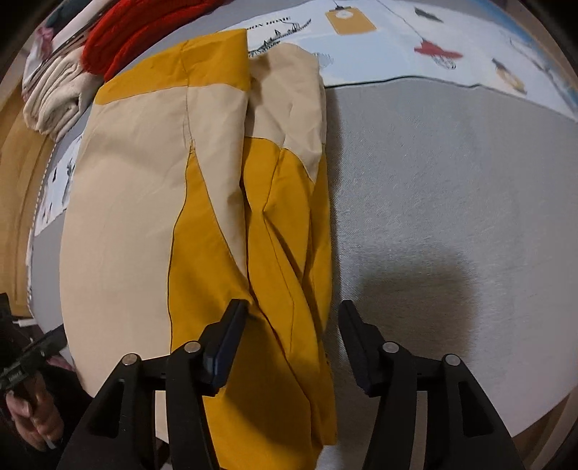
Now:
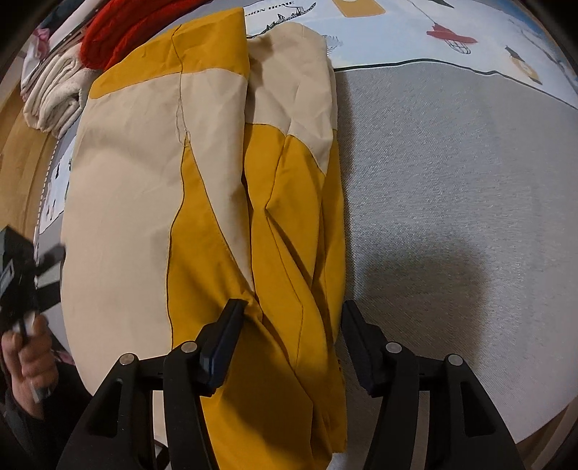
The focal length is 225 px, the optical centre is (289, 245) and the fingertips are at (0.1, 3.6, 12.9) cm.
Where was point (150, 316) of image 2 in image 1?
[151, 316]
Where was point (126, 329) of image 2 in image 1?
[127, 329]
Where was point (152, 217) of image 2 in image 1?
[154, 219]
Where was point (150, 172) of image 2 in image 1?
[154, 176]
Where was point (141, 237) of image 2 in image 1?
[143, 239]
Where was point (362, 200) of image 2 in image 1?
[347, 207]
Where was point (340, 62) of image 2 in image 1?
[331, 79]
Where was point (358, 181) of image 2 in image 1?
[343, 191]
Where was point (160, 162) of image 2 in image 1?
[164, 167]
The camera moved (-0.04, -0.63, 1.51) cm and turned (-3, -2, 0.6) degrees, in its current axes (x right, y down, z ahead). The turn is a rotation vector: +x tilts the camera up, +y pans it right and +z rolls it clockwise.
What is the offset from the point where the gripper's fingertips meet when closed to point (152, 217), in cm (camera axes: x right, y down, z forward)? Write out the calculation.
In image 1: (154, 219)
Lens distortion: large, but it has little effect on this depth
Corrected for the turn = (154, 219) rotated by (3, 2, -0.6) degrees = (163, 209)
Parallax in x = 163 - 152 = 11 px
Pixels from centre = 163 - 289 = -126 px
Depth = (focal length * move right - pixels from centre * move ahead) / parallax = (225 * (-0.04) - (-126) * 1.51) / 11 = (-9 - (-190.26)) / 11 = 181.26 / 11 = 16.5 cm
Right of the camera: about -11.7 cm
Down from the camera: about -2.4 cm
From the fingertips = (right, down, depth) - fingertips = (-11.7, -2.4, 16.5) - (0.1, 3.6, 12.9) = (-11.8, -6.0, 3.6) cm
Between the fingers? no
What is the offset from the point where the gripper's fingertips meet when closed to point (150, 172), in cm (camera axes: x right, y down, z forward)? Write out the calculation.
In image 1: (154, 176)
Lens distortion: large, but it has little effect on this depth
Corrected for the turn = (154, 176) rotated by (3, 2, -0.6) degrees = (161, 166)
Parallax in x = 161 - 150 = 11 px
Pixels from centre = 161 - 289 = -128 px
Depth = (focal length * move right - pixels from centre * move ahead) / parallax = (225 * (-0.04) - (-128) * 1.51) / 11 = (-9 - (-193.28)) / 11 = 184.28 / 11 = 16.8 cm
Right of the camera: about -12.7 cm
Down from the camera: about -6.6 cm
From the fingertips = (right, down, depth) - fingertips = (-12.7, -6.6, 16.8) - (0.1, 3.6, 12.9) = (-12.8, -10.2, 3.9) cm
Between the fingers? no
